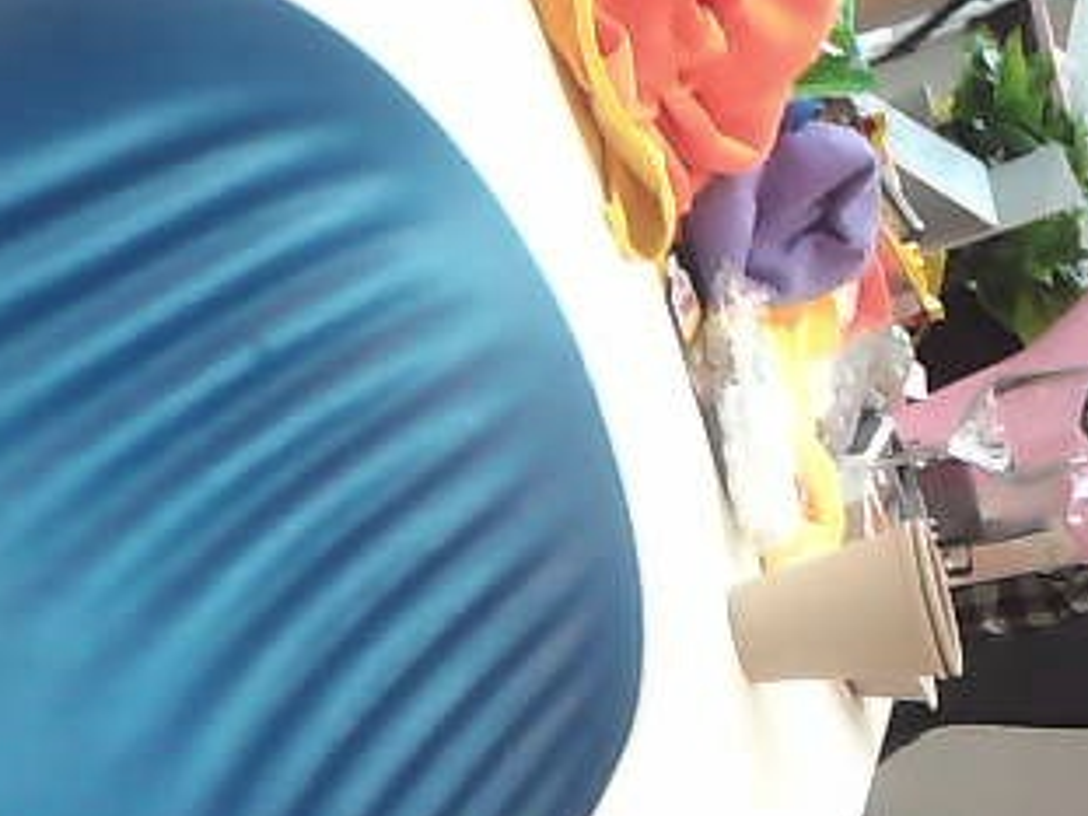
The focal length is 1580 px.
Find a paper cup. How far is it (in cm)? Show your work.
Pixel: (862, 611)
Edges: (737, 635), (947, 595)
Span in the image = √((947 - 737)² + (635 - 595)²) = 214 px
True span ≈ 10.1 cm
Distance from the camera = focal length · true span / span in the image = 1580 · 10.1 / 214 = 74.6 cm
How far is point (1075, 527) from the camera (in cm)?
142.2
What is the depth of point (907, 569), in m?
0.762
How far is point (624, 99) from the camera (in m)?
0.753
